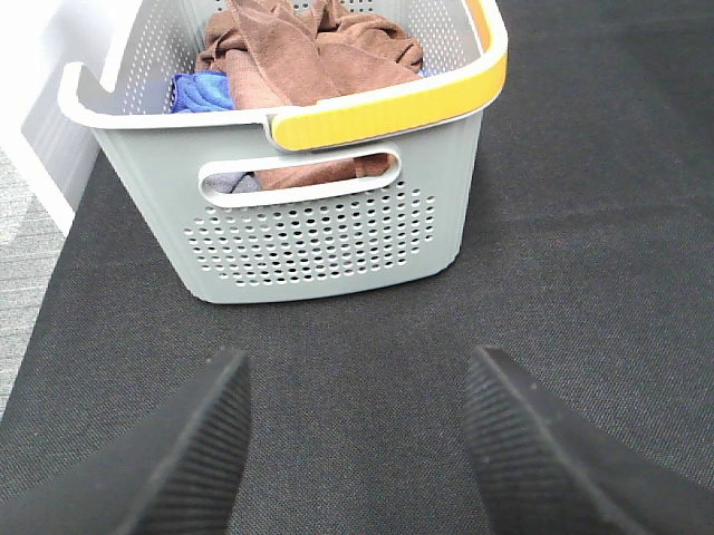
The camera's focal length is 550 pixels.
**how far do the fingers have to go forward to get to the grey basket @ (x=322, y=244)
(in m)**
0.257 m.

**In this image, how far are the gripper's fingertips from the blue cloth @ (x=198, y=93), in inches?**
17.4 in.

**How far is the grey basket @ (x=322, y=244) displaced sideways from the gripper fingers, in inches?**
Left: 0.7 in.

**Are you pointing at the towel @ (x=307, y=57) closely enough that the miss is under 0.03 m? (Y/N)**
N.

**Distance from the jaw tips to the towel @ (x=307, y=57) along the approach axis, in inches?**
17.0 in.

